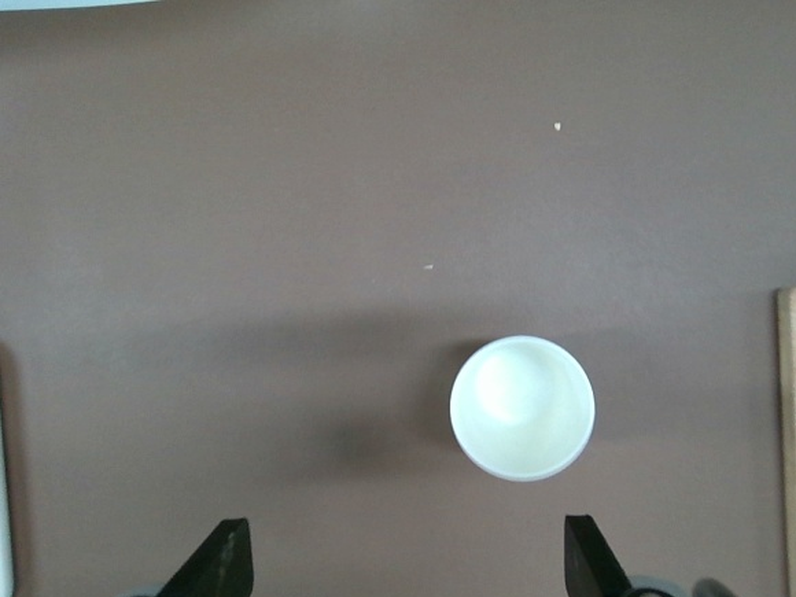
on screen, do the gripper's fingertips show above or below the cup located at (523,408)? below
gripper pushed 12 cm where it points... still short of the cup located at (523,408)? yes
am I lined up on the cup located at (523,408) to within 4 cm no
